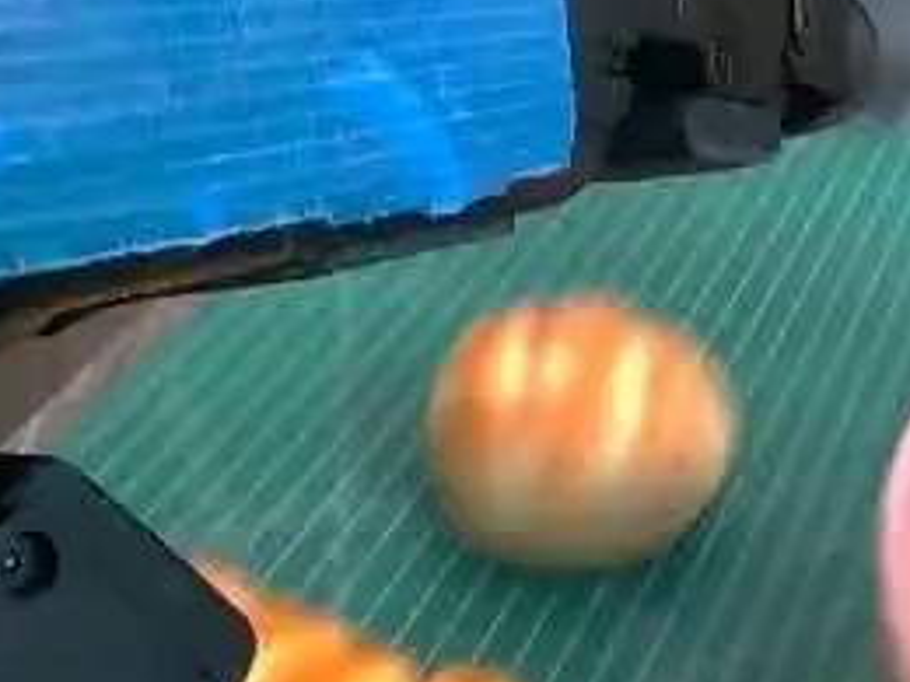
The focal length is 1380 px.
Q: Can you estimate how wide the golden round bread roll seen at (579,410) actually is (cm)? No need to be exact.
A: 8 cm, roughly.
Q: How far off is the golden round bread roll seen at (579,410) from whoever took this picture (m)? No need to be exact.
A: Estimated at 0.33 m.
